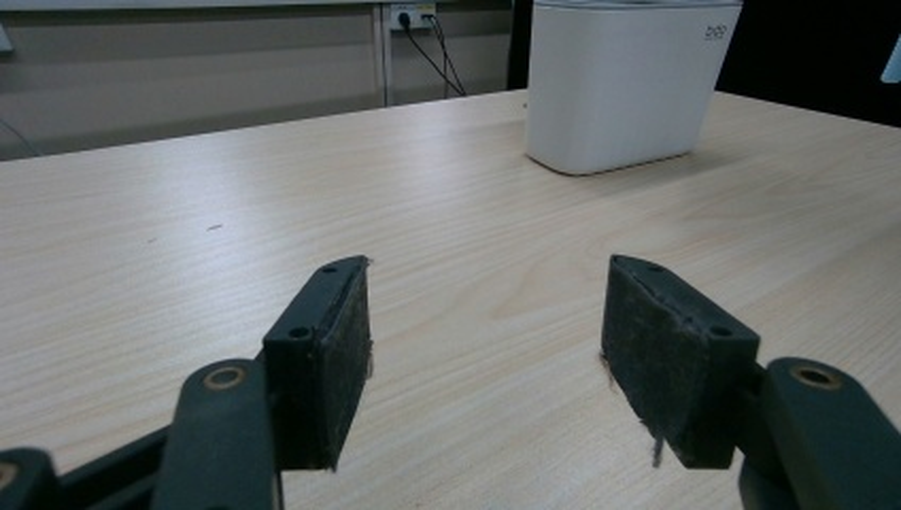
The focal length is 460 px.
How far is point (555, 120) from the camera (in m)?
0.325
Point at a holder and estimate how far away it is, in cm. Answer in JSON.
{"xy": [617, 96], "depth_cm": 30.8}
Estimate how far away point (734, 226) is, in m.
0.280
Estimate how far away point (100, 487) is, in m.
0.061
